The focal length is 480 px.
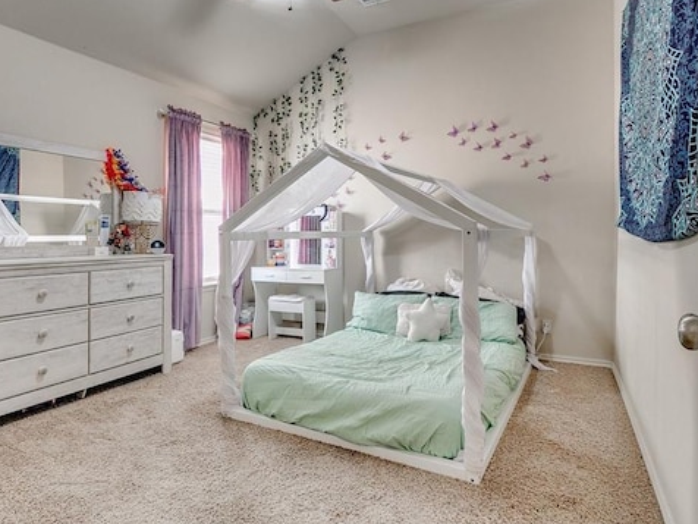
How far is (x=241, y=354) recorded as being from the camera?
14.2ft

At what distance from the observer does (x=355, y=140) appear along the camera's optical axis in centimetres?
499

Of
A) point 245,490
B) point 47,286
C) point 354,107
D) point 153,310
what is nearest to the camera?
point 245,490

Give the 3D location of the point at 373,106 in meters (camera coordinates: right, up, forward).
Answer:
(0.23, 1.55, 4.91)

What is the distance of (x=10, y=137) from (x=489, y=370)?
3333mm

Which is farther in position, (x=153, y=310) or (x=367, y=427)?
(x=153, y=310)

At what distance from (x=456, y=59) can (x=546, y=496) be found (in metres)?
3.76

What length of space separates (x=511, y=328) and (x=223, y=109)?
3.50 metres

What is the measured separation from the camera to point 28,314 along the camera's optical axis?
2.73 m

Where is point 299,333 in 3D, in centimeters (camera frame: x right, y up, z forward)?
(-52, -75, 500)

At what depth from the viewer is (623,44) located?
9.05 feet

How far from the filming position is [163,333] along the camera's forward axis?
3711 mm

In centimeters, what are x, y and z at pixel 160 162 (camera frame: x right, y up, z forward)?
(-169, 89, 425)

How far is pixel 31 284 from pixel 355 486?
7.18 feet

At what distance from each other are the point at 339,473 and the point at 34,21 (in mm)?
3358

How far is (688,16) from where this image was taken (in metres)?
1.42

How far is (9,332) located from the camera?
8.60 feet

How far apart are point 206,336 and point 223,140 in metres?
2.01

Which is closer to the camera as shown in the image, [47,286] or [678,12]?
[678,12]

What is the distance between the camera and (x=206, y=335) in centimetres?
480

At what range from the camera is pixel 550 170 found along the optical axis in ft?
13.8

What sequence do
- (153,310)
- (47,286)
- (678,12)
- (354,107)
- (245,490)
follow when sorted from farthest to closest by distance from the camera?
(354,107) > (153,310) > (47,286) > (245,490) > (678,12)
